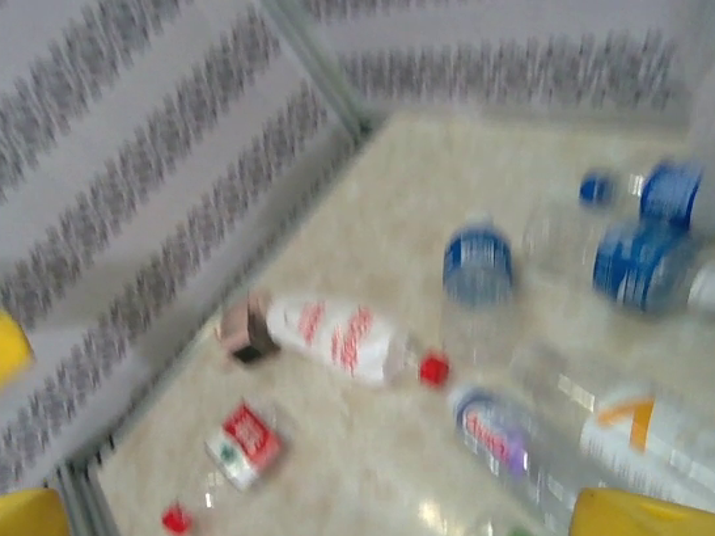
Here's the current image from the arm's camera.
If the robot's leftward approach in the camera view was meant to end in line with the white cap at (713, 282), which error did it make, overshot or stopped short? Answer: Overshot.
Relative to the gripper in the camera image, which side does the white cap at (713, 282) leave unoccupied, left or right? Answer: Left.
